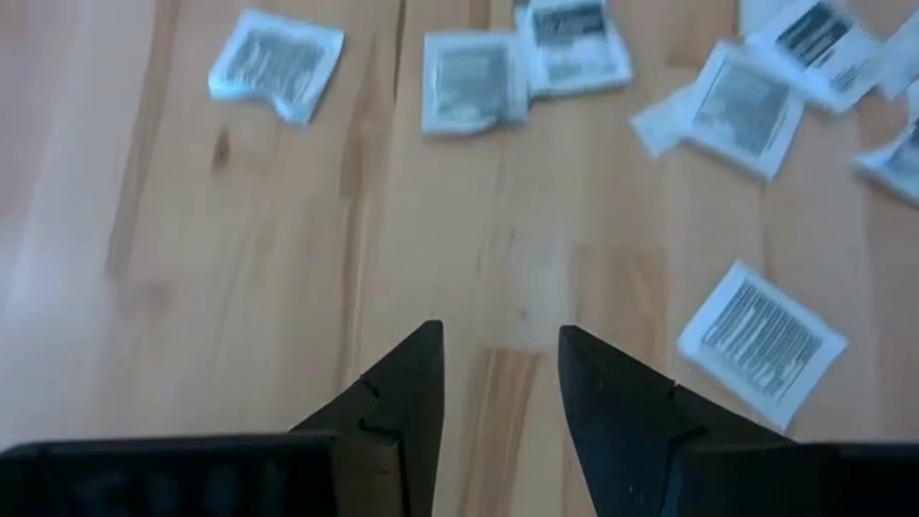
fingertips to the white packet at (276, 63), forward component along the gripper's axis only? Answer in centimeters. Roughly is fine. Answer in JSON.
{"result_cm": 16}
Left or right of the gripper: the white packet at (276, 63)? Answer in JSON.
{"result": "left"}
